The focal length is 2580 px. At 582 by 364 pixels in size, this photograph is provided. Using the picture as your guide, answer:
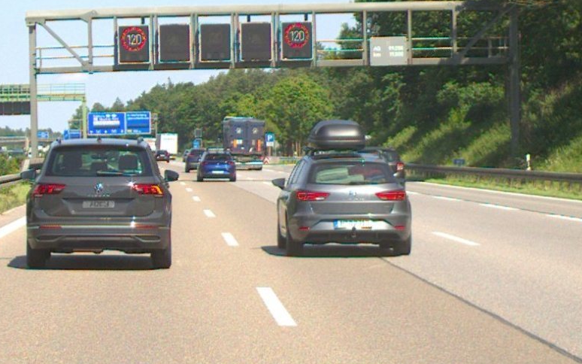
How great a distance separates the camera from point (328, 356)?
18950 mm

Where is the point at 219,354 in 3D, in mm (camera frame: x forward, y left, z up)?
(18919, 520, -1260)

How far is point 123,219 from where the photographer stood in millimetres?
29668

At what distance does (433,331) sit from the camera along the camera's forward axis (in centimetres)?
2124

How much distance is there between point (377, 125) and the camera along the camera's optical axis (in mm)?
34588

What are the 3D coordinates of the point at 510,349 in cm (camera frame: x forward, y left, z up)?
(1933, -164, -124)

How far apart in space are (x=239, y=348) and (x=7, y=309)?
517 centimetres

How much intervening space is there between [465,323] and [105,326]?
3.12 m

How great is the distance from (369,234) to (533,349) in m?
14.4

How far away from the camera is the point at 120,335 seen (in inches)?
818

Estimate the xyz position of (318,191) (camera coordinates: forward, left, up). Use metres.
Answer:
(34.18, -0.36, -0.12)

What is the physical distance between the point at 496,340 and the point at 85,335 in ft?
10.8

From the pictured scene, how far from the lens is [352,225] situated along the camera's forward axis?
111ft

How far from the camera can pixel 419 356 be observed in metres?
19.0

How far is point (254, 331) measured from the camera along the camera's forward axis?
69.7 ft

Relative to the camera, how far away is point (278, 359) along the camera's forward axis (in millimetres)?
18560
